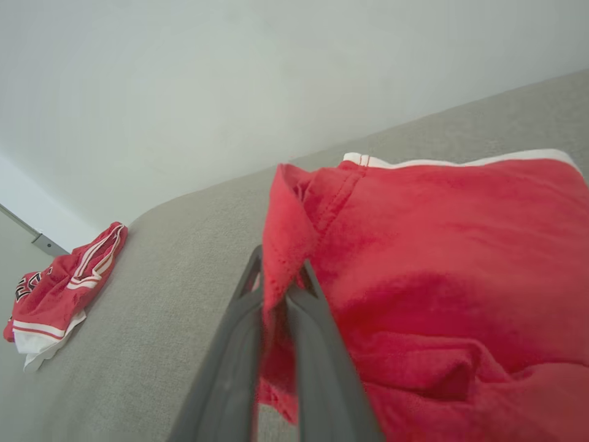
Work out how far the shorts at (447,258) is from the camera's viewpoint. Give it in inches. 5.5
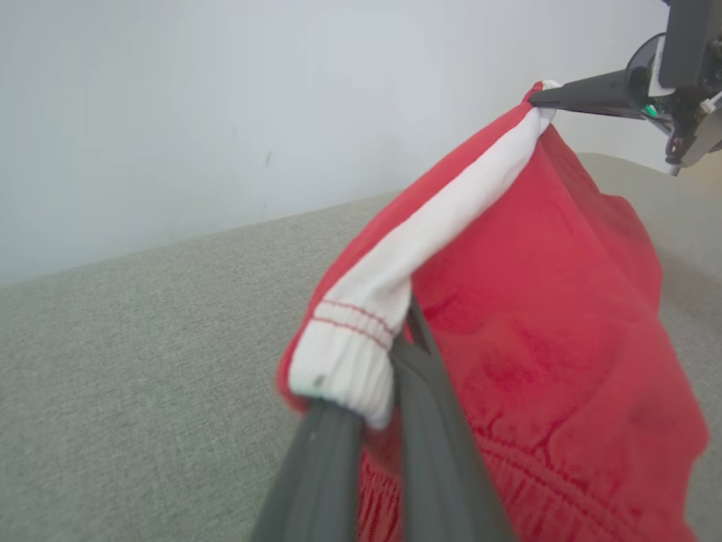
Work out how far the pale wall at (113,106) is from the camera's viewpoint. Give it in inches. 14.0
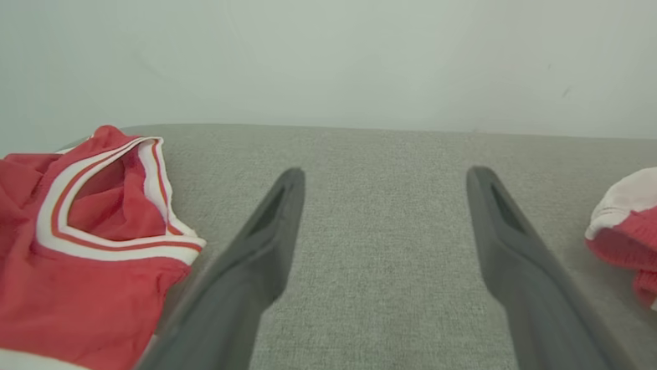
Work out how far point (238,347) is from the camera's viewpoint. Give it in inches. 2.9
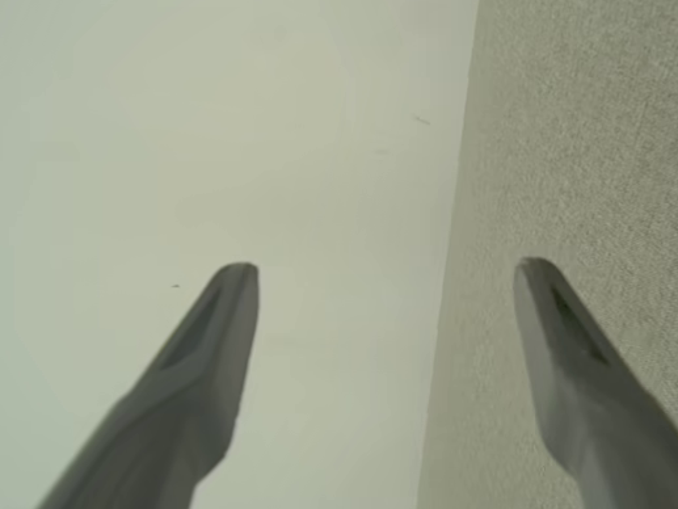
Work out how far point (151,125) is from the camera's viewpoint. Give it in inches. 24.8
